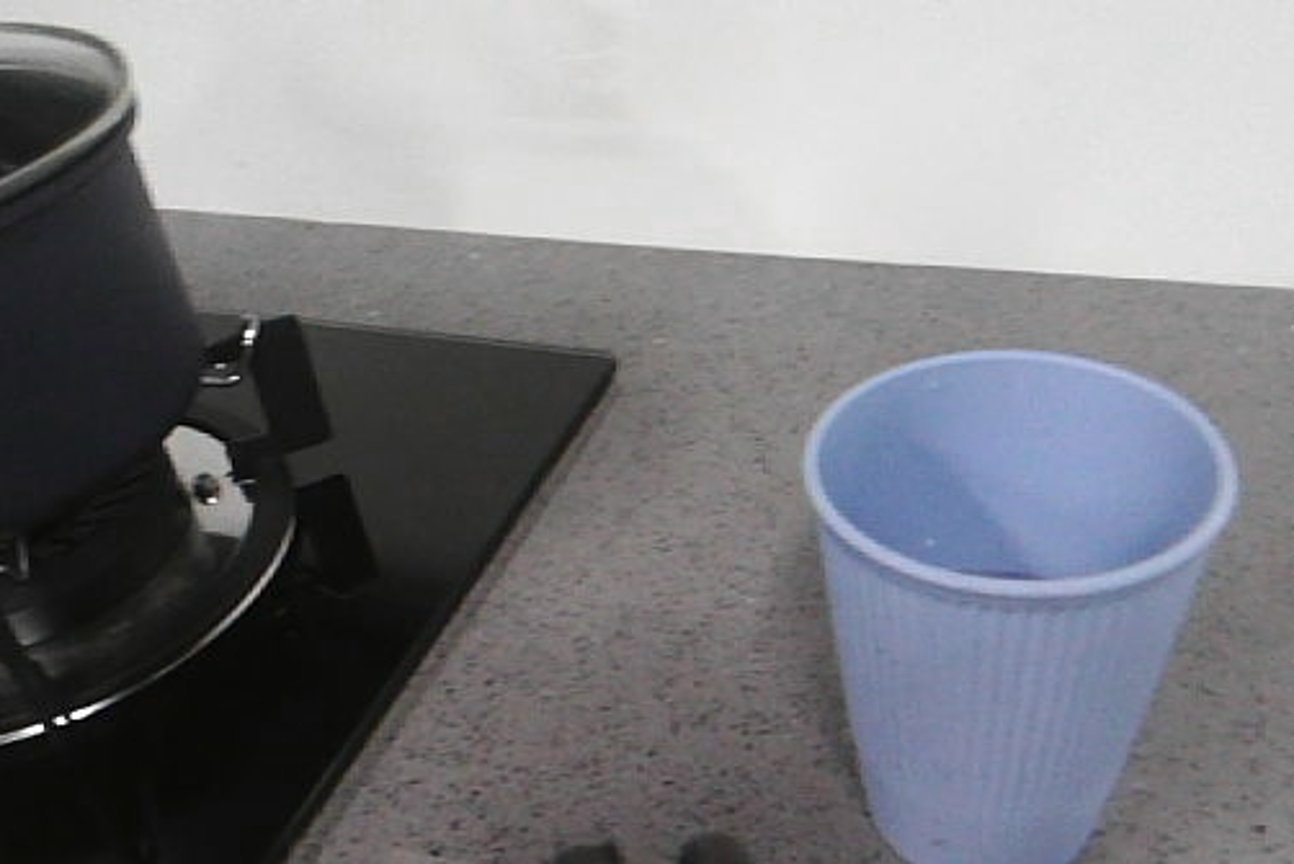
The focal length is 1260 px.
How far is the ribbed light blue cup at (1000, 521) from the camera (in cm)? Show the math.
Actual size ≈ 11.7 cm
Edge pixels: (874, 818), (1071, 357)
Size in pixels = sqrt((1071 - 874)^2 + (818 - 357)^2) = 501 px
Depth = focal length * actual size / size in pixels = 1260 * 11.7 / 501 = 29.4 cm
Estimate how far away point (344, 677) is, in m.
0.37
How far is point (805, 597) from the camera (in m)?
0.39
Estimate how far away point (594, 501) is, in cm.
43.8
